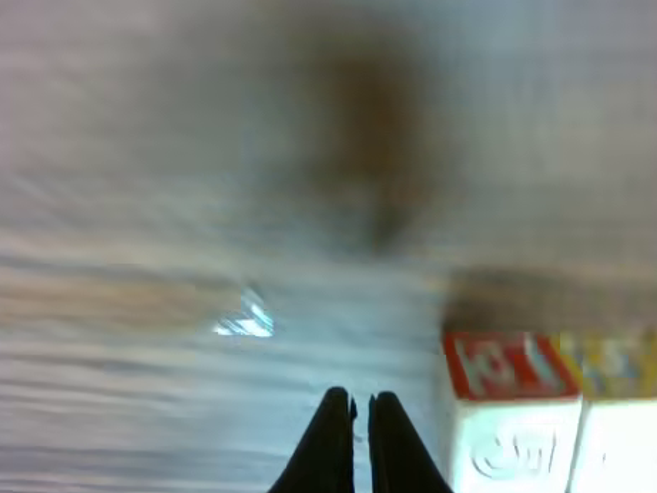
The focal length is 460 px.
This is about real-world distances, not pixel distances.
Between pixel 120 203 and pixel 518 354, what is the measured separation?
104 millimetres

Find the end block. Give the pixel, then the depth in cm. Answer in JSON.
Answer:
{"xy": [505, 374], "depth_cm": 10.1}

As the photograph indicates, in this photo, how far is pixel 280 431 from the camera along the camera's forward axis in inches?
5.50

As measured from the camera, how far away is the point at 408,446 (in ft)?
0.225

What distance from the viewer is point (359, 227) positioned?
0.374 ft

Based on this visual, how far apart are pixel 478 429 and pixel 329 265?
52mm

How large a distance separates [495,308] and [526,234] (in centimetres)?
2.2

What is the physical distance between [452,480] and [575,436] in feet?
0.093

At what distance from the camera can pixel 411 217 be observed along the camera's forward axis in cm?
11.2

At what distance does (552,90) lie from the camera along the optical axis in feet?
0.324

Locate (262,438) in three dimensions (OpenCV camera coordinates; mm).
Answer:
(-19, 57, 141)

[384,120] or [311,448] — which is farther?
[384,120]

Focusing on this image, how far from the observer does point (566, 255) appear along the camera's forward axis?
11.3 centimetres

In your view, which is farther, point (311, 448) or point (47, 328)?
point (47, 328)

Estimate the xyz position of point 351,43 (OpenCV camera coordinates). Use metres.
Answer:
(0.005, -0.044, 0.099)

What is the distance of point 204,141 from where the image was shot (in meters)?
0.109

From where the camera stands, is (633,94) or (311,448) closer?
(311,448)

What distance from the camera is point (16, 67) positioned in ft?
0.349
